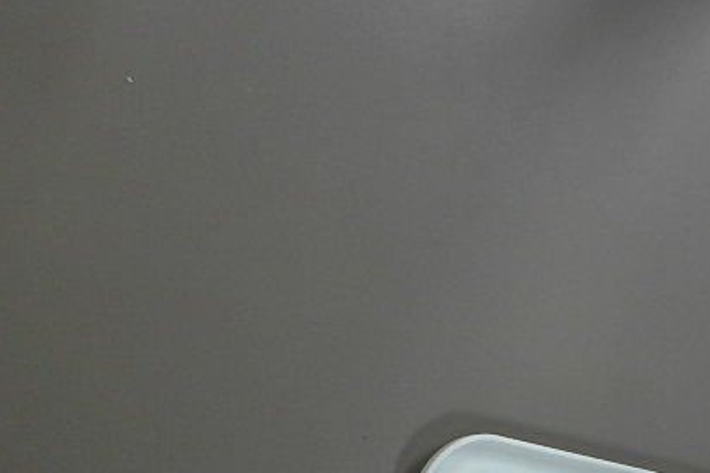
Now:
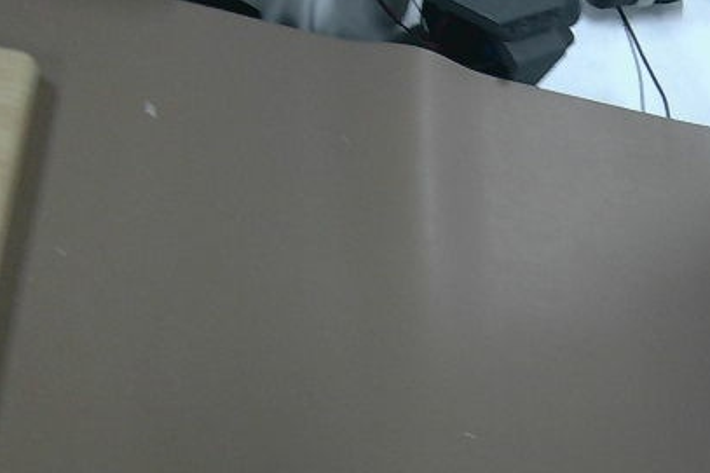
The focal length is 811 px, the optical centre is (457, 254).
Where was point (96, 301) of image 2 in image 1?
out of view
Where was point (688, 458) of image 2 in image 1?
[441, 181]
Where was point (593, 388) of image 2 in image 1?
[334, 64]
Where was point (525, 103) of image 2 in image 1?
out of view
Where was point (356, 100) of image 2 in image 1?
out of view
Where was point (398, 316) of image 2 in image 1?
out of view
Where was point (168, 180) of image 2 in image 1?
out of view
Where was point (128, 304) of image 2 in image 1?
out of view
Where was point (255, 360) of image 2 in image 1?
out of view
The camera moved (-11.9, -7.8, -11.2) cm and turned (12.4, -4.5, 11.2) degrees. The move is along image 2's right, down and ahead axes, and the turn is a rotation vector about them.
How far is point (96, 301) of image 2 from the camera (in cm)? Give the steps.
Same point in image 1: out of view, so can't triangulate
Estimated depth ≈ 41.8 cm
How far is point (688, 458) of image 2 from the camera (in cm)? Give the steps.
Same point in image 1: (441, 181)
Lens distortion: small
Without the rotation = (441, 181) rotated by (-12.4, 4.5, -11.2) degrees = (508, 355)
Disparity in x = 508 - 688 = -180 px
Pixels from centre = 508 - 457 = 51 px
Depth = (focal length × move right - pixels from centre × move ahead) / disparity = (811 × (-11.9) - 51 × (-11.2)) / (-180) = (-9650.9 - (-571.2)) / (-180) = -9079.7 / (-180) = 50.4 cm
